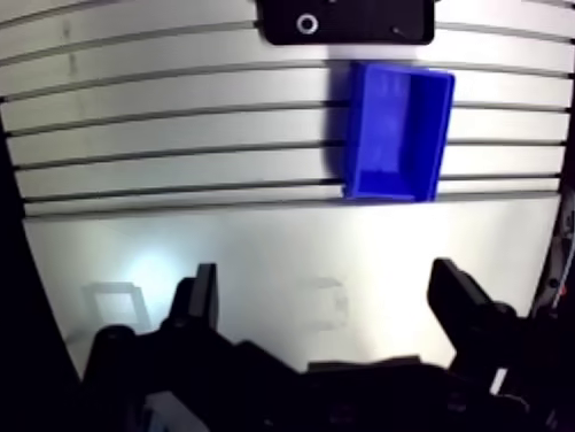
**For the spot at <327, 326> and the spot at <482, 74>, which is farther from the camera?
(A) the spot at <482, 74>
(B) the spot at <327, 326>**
(B)

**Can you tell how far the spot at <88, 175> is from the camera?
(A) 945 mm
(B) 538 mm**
(B)

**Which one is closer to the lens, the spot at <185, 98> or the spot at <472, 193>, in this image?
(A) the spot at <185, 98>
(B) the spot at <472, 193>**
(A)

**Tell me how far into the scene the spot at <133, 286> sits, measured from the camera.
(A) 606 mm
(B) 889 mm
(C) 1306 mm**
(A)

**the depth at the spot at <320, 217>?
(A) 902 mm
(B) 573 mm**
(B)

